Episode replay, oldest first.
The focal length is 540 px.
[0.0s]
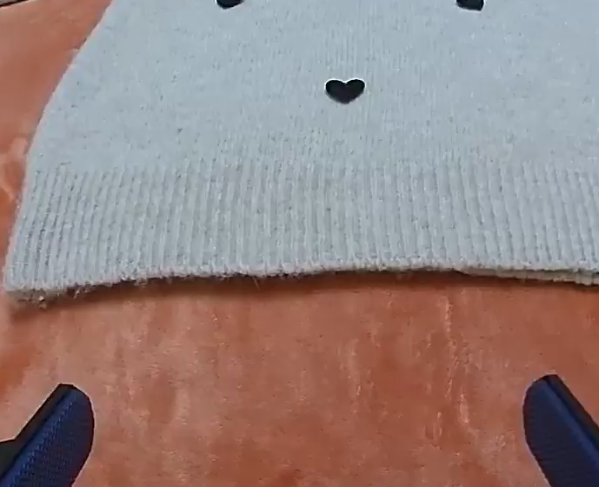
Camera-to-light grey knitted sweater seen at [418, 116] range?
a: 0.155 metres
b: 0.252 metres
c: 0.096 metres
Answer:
b
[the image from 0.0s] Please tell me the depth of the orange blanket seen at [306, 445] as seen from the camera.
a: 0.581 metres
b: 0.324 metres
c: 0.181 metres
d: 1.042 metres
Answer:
c
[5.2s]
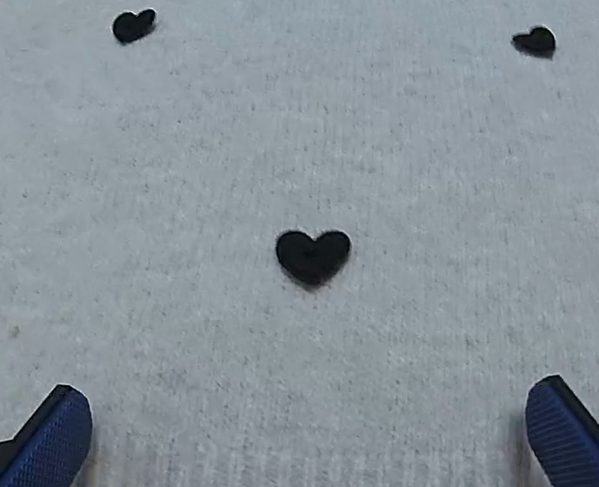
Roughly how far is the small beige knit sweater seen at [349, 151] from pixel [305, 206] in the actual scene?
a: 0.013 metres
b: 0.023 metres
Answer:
b
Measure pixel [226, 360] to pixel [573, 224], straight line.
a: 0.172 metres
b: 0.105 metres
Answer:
b
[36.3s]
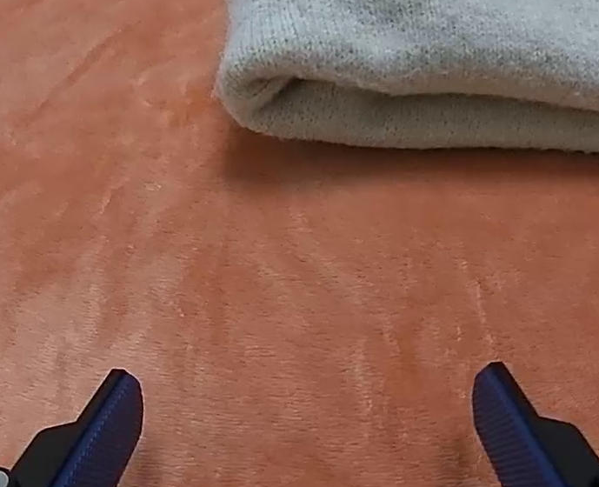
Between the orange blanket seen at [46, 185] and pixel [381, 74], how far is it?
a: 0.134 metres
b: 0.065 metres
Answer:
a
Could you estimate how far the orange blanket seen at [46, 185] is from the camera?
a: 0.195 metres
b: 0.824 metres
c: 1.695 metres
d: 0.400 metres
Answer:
a
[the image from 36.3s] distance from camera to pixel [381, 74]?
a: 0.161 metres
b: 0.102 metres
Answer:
a
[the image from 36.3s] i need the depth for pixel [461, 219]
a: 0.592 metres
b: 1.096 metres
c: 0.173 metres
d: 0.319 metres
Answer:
c
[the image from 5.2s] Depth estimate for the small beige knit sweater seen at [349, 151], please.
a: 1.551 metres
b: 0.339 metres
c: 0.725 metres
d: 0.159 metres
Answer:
d
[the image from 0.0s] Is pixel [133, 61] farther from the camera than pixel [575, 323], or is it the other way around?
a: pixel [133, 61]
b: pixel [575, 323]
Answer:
a
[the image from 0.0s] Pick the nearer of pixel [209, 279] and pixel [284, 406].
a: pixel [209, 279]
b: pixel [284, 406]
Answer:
b
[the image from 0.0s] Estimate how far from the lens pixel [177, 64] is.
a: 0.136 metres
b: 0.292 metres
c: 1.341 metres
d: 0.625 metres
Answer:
b
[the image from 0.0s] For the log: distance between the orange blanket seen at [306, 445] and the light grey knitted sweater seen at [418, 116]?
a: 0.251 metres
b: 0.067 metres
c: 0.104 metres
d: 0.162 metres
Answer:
d
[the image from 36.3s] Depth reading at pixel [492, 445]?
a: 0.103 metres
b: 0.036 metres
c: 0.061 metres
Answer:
a
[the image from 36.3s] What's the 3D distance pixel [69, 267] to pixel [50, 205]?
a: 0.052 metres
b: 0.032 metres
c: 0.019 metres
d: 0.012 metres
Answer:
b
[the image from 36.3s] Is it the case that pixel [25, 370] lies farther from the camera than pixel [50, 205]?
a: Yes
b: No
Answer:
b
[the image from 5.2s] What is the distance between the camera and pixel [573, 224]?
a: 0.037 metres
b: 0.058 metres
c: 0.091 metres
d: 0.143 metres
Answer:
d
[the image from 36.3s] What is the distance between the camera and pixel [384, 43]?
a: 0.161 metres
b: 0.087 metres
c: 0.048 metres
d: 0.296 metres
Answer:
a
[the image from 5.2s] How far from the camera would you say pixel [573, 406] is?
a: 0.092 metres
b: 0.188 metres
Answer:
a
